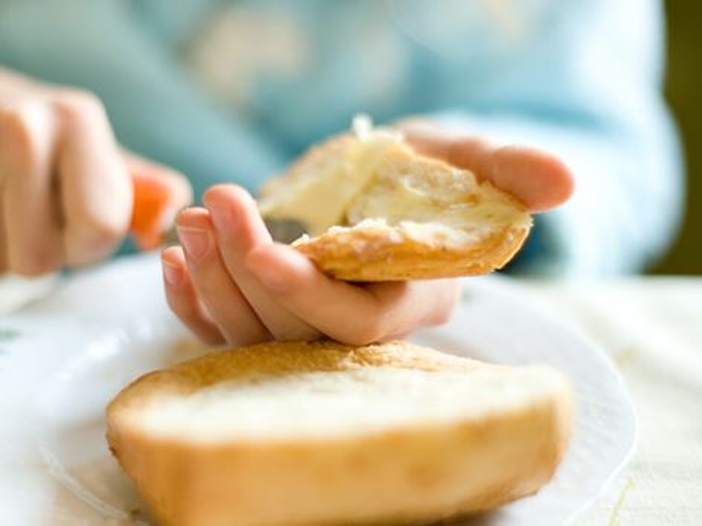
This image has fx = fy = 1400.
Work out how far the bread slice at 394,210 is from the camera's viewpoint. Use mm. It's 399 mm away.
